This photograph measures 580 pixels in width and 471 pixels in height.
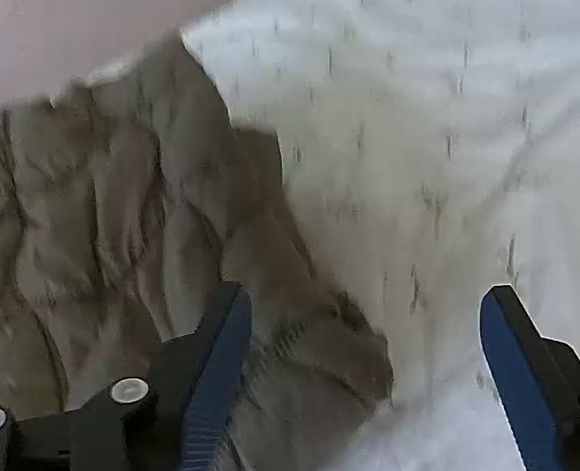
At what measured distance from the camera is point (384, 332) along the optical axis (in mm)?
216

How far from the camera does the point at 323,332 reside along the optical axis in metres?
0.15

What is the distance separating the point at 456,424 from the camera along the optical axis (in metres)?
0.17

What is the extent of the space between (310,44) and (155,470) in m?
0.41

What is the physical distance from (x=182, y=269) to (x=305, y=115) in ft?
0.65

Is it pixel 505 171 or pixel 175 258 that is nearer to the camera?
pixel 175 258

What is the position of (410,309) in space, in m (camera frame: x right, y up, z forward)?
(0.052, -0.033, 0.218)

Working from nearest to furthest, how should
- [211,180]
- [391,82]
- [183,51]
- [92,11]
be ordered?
[211,180] < [183,51] < [391,82] < [92,11]

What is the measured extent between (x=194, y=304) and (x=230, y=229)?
0.03 metres

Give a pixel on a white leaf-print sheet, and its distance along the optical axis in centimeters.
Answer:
(576,129), 24.0 centimeters

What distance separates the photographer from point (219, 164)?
0.701 ft

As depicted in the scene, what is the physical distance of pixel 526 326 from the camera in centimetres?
9.3

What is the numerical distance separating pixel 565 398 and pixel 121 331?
158 millimetres

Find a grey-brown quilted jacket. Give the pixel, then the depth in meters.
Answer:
(60, 202), 0.246 meters

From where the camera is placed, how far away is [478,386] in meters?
0.18

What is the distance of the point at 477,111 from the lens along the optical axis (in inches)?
11.26

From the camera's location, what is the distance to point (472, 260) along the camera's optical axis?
0.721 feet

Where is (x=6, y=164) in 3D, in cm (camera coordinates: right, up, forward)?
(-17.7, 3.7, 27.6)

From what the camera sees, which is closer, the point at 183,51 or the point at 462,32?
the point at 183,51
